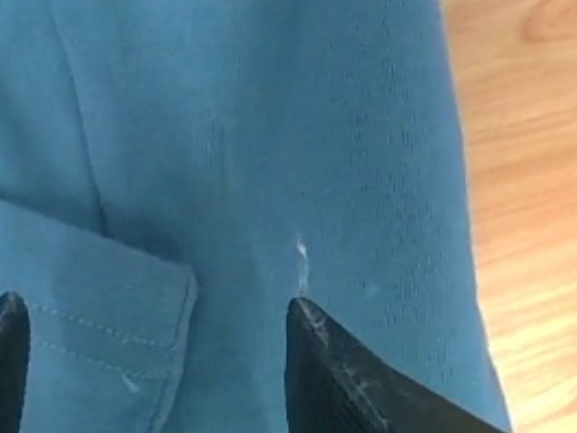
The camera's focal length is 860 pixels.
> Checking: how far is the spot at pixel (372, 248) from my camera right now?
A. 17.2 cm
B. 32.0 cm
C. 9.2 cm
A.
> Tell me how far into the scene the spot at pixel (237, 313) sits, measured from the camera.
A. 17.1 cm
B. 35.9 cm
A.
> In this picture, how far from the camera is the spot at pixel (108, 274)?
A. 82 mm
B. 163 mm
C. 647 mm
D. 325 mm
B.
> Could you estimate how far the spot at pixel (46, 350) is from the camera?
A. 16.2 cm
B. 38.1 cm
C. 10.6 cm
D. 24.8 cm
A.
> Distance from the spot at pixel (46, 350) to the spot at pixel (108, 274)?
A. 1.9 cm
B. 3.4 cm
A.
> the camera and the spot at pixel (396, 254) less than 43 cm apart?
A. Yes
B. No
A.
